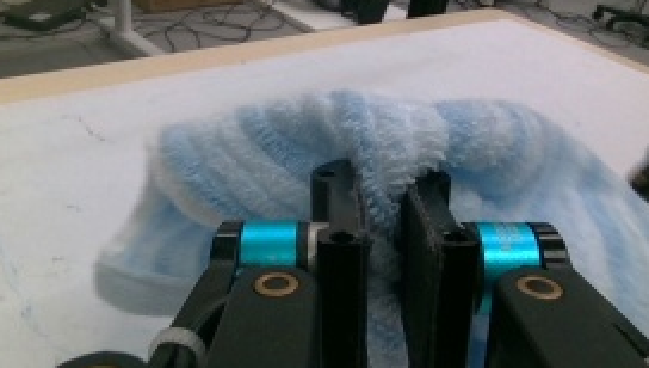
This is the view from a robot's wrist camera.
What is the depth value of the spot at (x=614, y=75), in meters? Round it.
0.53 m
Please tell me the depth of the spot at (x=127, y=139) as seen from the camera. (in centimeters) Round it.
30 cm
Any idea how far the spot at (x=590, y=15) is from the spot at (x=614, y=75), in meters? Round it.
3.10 m
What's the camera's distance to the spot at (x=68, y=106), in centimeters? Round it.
32 cm
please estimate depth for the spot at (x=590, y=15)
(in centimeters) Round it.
317 cm
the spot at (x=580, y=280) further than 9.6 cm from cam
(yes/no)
No
